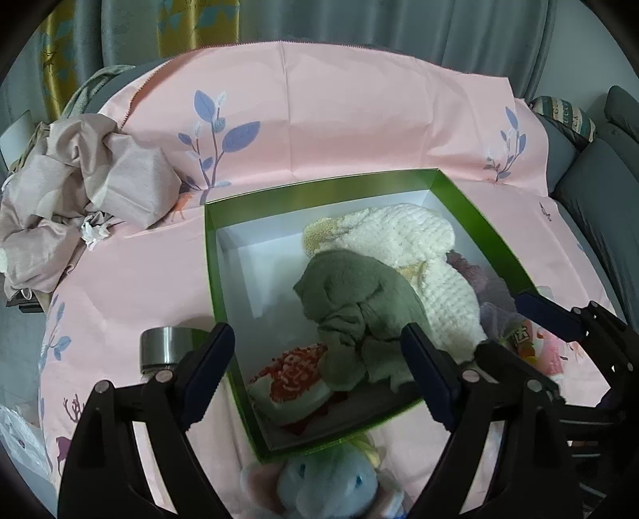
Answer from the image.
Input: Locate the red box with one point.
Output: I don't see any red box in this image.
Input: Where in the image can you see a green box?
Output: (211, 255)
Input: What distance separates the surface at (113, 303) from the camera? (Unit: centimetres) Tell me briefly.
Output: Estimated at 19.1 cm.
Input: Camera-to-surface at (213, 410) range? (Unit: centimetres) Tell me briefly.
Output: About 15.8 cm.
